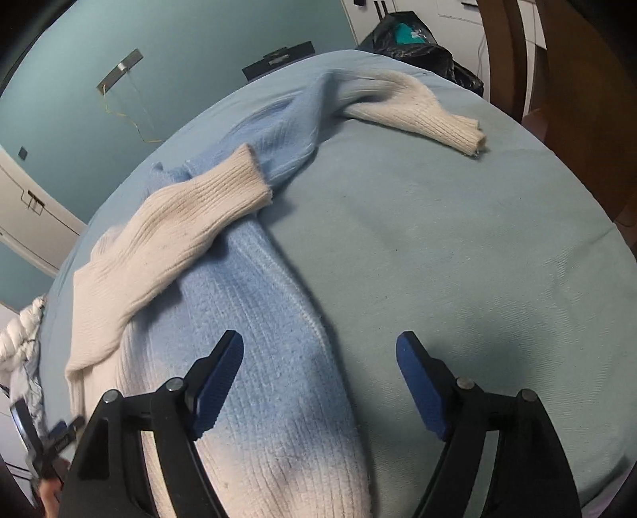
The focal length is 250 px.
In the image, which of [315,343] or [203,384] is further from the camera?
[315,343]

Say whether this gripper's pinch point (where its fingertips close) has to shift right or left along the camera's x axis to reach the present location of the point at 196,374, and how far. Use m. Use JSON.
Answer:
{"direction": "left", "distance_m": 0.047}

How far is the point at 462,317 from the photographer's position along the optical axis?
0.539ft

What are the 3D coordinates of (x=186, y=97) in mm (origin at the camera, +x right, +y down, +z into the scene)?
(-748, -981, 968)

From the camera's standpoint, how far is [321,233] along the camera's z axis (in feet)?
0.78

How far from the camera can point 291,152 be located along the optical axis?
293mm

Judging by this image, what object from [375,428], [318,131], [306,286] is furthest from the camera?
[318,131]

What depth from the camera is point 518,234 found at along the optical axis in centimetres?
17.3

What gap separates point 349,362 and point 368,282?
2.64 inches

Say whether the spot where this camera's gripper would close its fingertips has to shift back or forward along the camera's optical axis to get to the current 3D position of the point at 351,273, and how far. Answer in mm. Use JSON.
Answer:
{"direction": "forward", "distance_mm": 80}

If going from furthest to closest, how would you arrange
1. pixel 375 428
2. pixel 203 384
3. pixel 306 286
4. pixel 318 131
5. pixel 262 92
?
pixel 262 92
pixel 318 131
pixel 306 286
pixel 375 428
pixel 203 384

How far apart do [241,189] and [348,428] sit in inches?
8.93

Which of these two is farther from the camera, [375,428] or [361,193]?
[361,193]

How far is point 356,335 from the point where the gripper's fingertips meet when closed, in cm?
6.3

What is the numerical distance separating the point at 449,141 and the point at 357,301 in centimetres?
22.1

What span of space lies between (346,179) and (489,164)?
6.83 inches

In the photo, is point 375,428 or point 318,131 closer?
point 375,428

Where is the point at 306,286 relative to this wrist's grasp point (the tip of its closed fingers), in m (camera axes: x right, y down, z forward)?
(-0.013, -0.024, 0.085)

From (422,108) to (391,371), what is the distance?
0.30 m

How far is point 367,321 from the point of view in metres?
0.19

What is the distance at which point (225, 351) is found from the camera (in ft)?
0.31

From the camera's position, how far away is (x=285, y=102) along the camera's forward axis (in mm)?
376

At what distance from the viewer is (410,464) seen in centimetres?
12.7

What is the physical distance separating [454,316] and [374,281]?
0.07 m

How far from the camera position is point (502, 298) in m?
0.16

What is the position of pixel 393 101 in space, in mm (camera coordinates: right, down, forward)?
(102, -236, 269)

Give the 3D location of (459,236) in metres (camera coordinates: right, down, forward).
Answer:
(0.124, -0.031, 0.192)
